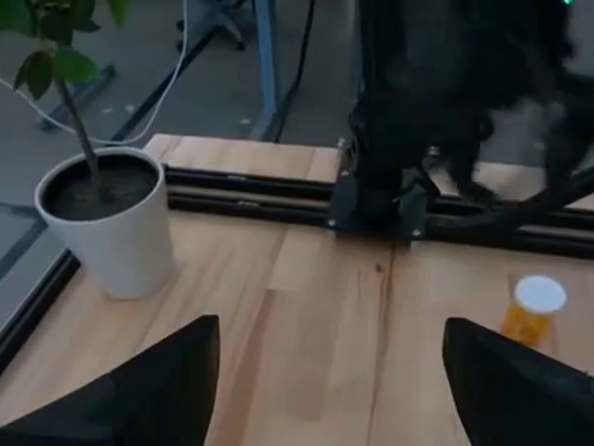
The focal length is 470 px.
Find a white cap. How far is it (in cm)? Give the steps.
Position in the image: (541, 293)
Opposite edges: (515, 295), (565, 295)
Size in pixels = 565 - 515 = 50 px
Actual size ~ 4.6 cm
Distance = focal length * actual size / size in pixels = 470 * 4.6 / 50 = 43.2 cm
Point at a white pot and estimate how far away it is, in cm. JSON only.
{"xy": [120, 247], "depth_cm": 48.4}
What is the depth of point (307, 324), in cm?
52.4
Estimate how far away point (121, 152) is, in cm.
53.2
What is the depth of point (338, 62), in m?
2.922
